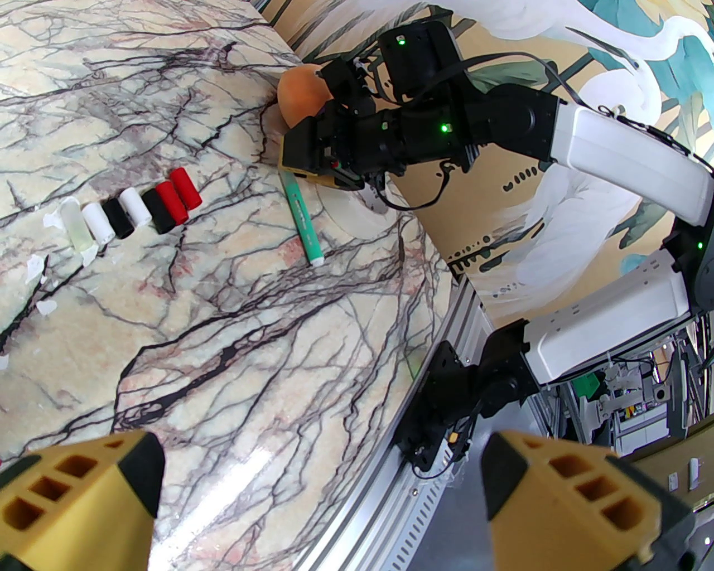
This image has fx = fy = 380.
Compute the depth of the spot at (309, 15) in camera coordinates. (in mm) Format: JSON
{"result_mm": 606}

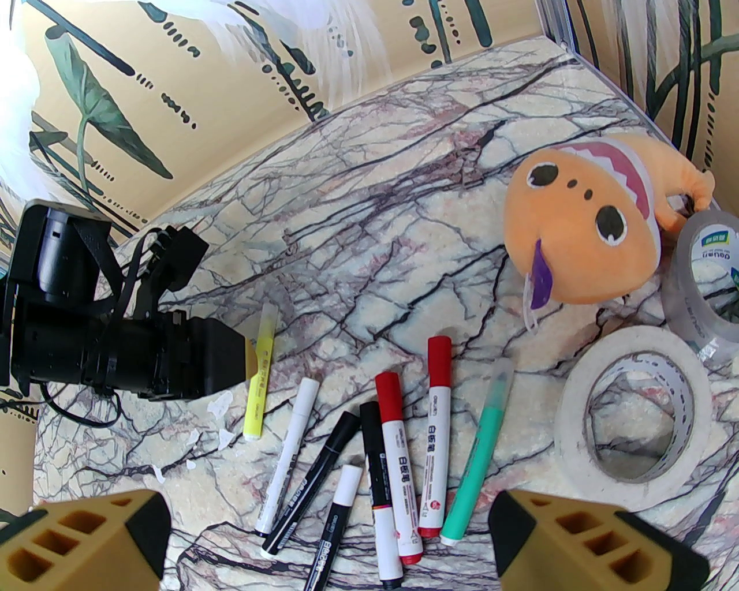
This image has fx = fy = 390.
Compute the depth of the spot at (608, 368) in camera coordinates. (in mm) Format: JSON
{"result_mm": 184}

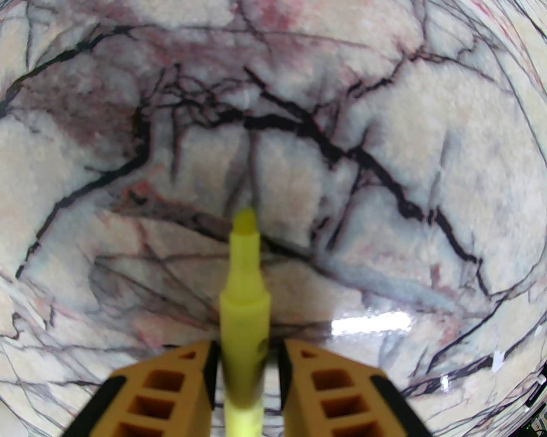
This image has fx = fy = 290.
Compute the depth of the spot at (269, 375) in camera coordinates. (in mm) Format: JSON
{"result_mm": 94}

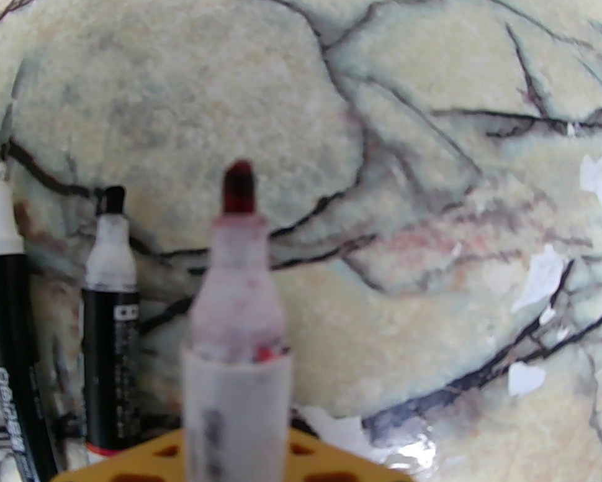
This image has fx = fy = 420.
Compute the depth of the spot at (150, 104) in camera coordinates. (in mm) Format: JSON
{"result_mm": 102}

